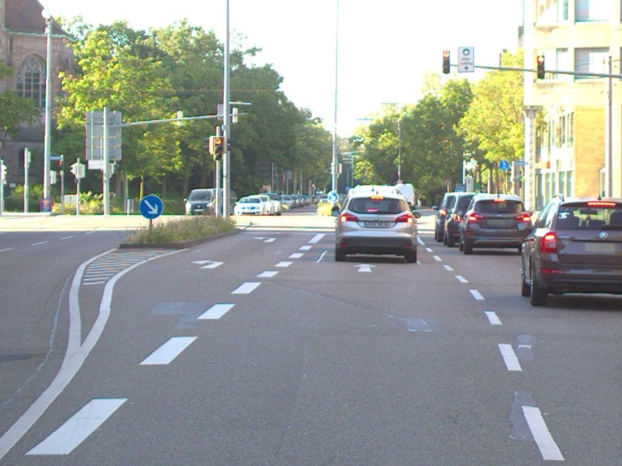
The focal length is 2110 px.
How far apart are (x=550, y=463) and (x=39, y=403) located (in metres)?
4.48

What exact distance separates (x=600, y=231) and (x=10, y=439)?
1451 cm

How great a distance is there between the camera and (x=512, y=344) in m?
20.5

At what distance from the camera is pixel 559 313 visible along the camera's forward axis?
1019 inches

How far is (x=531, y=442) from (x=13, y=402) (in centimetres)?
415

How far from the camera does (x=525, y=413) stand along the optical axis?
14.8m

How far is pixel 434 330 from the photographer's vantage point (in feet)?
73.0

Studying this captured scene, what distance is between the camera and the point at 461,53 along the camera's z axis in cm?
7317

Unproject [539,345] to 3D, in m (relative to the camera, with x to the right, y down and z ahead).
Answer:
(2.24, 1.09, 20.54)

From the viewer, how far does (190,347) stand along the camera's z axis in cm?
1978

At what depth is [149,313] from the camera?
24.8 metres

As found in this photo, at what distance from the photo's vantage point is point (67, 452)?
490 inches

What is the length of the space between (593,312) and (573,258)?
76 centimetres

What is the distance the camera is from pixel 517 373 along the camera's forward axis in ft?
58.4

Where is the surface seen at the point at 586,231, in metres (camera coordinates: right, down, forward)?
(3.48, -0.02, 26.52)

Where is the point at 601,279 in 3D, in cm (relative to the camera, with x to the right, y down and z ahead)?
(365, 58, 2637)
